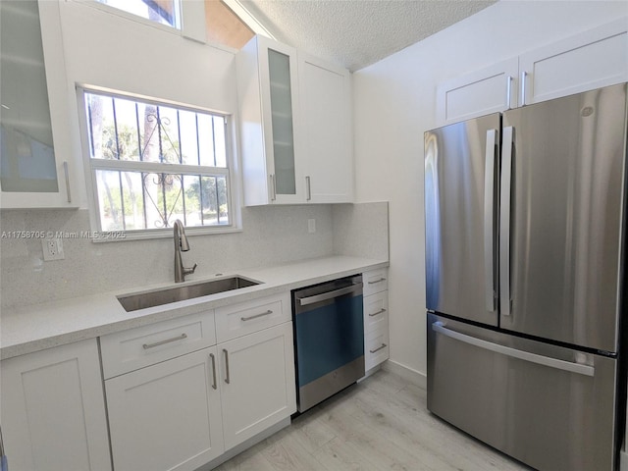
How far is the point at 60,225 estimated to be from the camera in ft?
5.17

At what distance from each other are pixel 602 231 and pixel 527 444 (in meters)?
1.08

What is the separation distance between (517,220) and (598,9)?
3.45 ft

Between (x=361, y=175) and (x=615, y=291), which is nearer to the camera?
(x=615, y=291)

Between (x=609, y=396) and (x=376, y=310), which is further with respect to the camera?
(x=376, y=310)

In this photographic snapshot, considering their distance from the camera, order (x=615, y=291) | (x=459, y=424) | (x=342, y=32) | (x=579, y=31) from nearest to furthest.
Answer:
(x=615, y=291) → (x=579, y=31) → (x=459, y=424) → (x=342, y=32)

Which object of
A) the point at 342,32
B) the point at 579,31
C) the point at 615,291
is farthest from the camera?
the point at 342,32

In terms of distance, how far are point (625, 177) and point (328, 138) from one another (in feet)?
5.66

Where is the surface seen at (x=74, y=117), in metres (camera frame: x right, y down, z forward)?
(-1.29, -0.63, 1.61)

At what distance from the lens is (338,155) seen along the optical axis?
8.07ft

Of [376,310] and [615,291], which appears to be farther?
[376,310]

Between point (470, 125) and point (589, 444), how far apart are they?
1.56 metres

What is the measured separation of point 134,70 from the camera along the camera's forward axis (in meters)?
1.78

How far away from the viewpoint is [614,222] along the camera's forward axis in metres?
1.19

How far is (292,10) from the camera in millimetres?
2160

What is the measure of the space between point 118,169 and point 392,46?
2.05 m

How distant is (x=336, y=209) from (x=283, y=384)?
1.58 meters

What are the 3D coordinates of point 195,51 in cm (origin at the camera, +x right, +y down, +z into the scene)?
(-78, -122, 199)

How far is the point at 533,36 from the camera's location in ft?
5.29

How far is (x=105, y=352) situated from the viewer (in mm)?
1216

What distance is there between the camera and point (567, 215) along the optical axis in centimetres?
129

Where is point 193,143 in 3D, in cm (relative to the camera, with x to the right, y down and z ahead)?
(-84, -64, 210)

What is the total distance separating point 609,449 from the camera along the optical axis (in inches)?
49.9
